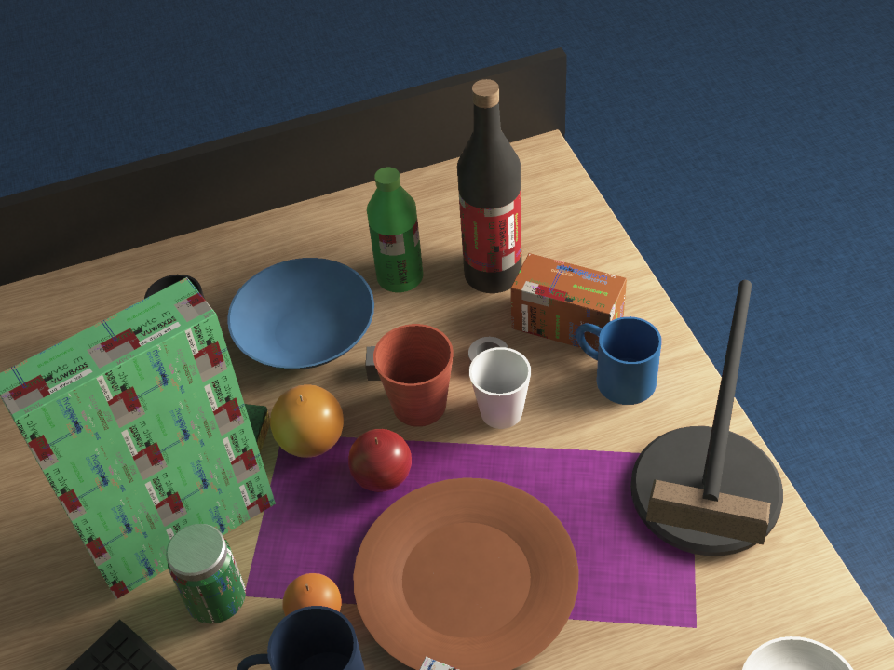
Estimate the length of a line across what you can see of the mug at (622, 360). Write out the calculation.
Actual size ≈ 10.2 cm
Edge pixels: (615, 319), (630, 404)
Apparent size = √((630 − 615)² + (404 − 319)²) = 86 px
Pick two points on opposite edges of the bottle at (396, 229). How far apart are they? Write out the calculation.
Actual size ≈ 5.9 cm
Edge pixels: (370, 232), (417, 227)
Apparent size = √((417 − 370)² + (232 − 227)²) = 47 px
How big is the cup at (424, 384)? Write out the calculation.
Actual size ≈ 11.7 cm
Edge pixels: (401, 325), (438, 418)
Apparent size = √((438 − 401)² + (418 − 325)²) = 100 px
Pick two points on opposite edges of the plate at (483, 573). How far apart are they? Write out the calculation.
Actual size ≈ 23.8 cm
Edge pixels: (354, 573), (578, 573)
Apparent size = 578 − 354 = 224 px
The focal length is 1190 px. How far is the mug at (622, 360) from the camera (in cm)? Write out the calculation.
Distance = focal length × actual size ÷ apparent size = 1190 × 10.2 ÷ 86 = 141.1 cm
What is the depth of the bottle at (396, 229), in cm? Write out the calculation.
Distance = focal length × actual size ÷ apparent size = 1190 × 5.9 ÷ 47 = 149.4 cm
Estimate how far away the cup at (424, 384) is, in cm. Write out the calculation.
Distance = focal length × actual size ÷ apparent size = 1190 × 11.7 ÷ 100 = 139.2 cm
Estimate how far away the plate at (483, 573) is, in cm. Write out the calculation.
Distance = focal length × actual size ÷ apparent size = 1190 × 23.8 ÷ 224 = 126.4 cm
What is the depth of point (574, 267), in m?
1.449
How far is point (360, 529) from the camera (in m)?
1.316
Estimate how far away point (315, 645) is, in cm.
120.3
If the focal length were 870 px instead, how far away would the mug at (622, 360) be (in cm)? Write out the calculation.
Distance = focal length × actual size ÷ apparent size = 870 × 10.2 ÷ 86 = 103.2 cm
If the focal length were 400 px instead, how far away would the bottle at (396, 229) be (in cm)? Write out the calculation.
Distance = focal length × actual size ÷ apparent size = 400 × 5.9 ÷ 47 = 50.2 cm
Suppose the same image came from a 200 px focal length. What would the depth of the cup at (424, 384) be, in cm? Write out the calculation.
Distance = focal length × actual size ÷ apparent size = 200 × 11.7 ÷ 100 = 23.4 cm
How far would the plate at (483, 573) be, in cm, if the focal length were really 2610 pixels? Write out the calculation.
Distance = focal length × actual size ÷ apparent size = 2610 × 23.8 ÷ 224 = 277.3 cm
